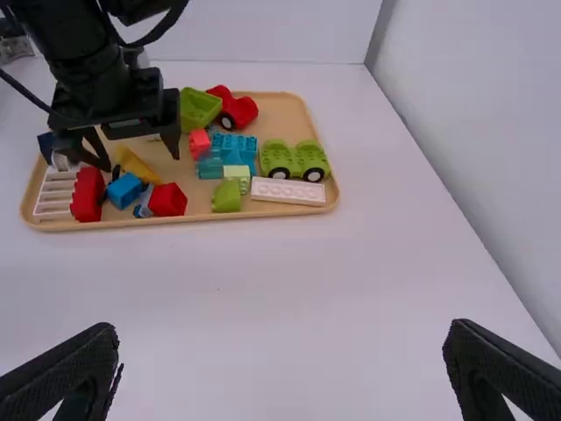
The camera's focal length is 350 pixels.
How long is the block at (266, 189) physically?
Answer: 9.5 cm
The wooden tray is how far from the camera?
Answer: 56.1 cm
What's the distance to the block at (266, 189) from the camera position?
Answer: 44.3 cm
